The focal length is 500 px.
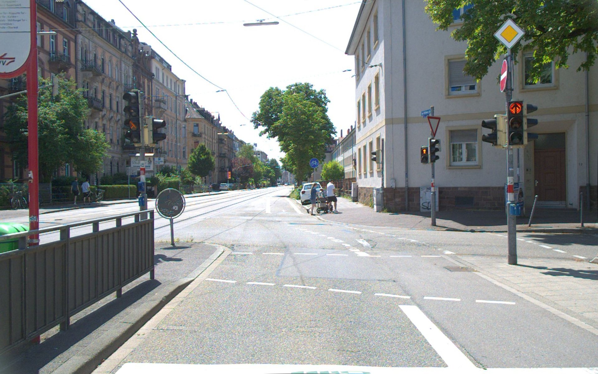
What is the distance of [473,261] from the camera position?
1014cm

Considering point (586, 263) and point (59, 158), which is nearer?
point (586, 263)

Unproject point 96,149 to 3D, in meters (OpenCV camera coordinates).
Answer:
(-15.75, -2.52, 38.18)

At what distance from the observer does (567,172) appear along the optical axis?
20.9m

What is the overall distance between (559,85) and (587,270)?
14000 millimetres

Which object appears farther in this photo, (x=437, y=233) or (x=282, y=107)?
(x=282, y=107)

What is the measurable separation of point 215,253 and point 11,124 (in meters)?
30.1

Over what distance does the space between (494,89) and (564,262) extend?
43.7 feet

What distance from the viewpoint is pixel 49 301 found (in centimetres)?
443

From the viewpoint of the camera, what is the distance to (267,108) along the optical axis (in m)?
59.8

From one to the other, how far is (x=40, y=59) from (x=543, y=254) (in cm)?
1021

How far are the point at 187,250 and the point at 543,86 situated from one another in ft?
55.2

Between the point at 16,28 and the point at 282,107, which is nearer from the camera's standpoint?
the point at 16,28

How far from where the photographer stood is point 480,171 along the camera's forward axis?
2192 cm

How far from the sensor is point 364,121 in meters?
30.4

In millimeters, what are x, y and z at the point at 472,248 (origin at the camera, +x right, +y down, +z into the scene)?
(3975, 1460, 11861)

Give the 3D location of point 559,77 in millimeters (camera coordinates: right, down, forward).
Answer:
(10433, -4122, 20519)

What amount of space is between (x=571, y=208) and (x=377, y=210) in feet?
26.8

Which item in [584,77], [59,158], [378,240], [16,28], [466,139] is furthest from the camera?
[59,158]

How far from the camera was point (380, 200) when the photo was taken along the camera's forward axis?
23.8 meters

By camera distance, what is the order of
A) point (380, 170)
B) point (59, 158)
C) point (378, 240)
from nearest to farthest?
point (378, 240), point (380, 170), point (59, 158)

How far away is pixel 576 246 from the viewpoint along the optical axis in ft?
38.2

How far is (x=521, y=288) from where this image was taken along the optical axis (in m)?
7.57
